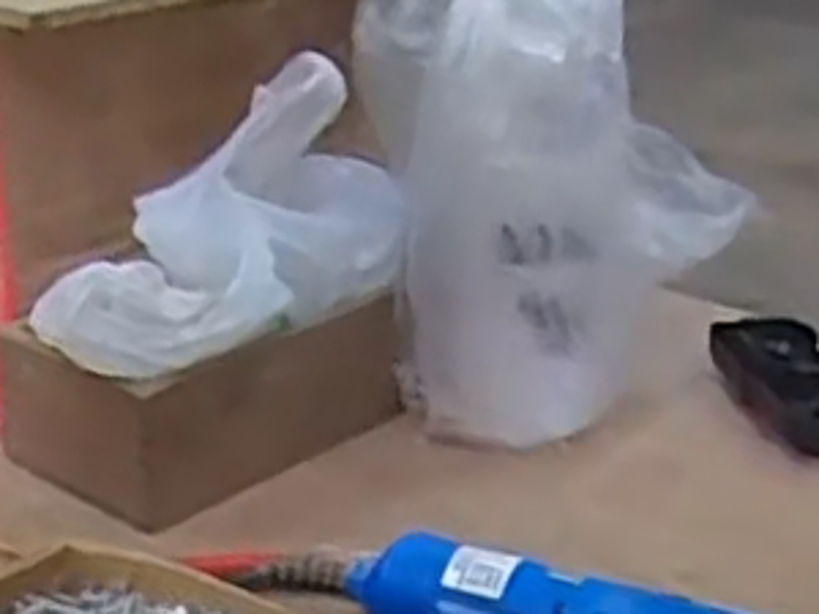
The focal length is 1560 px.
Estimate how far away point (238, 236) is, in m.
0.625
